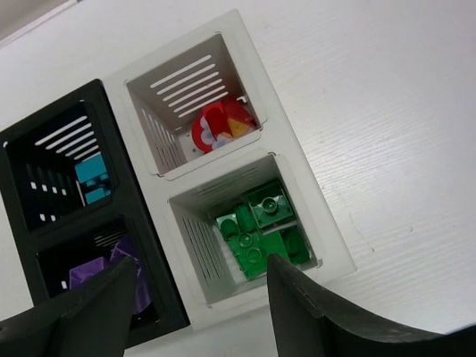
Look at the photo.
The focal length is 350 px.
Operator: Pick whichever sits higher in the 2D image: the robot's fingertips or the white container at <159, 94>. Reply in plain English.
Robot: In the 2D image, the white container at <159, 94> appears higher than the robot's fingertips.
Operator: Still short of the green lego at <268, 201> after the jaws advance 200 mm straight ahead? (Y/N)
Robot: N
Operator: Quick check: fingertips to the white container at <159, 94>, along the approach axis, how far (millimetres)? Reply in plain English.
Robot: Approximately 171 mm.
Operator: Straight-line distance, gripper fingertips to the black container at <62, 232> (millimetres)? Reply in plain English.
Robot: 146 mm in a straight line.
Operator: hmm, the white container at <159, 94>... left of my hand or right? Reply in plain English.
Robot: Easy: left.
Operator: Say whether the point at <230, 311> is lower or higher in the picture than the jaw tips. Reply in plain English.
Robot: In the picture, the point at <230, 311> appears lower than the jaw tips.
